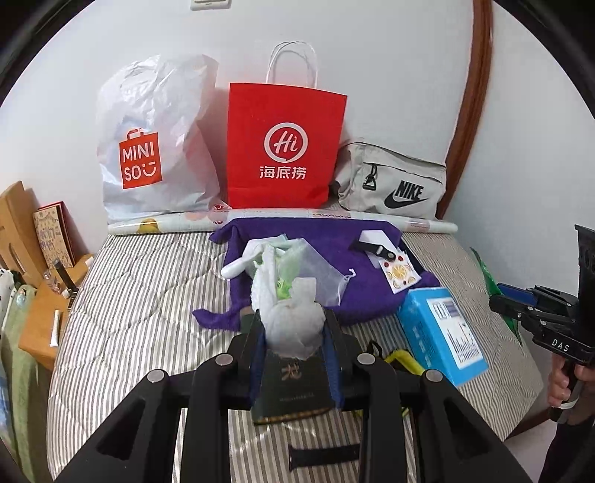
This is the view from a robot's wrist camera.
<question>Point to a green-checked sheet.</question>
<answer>Not in view.</answer>
<question>Estimate the real-world distance between the surface at <438, 109> and the purple cloth at <335, 253>. [inches] Round it. Digits only.</question>
<answer>24</answer>
<question>Where in the image can you see the blue box?</question>
<answer><443, 331></answer>
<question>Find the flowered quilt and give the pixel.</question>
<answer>Not in frame.</answer>
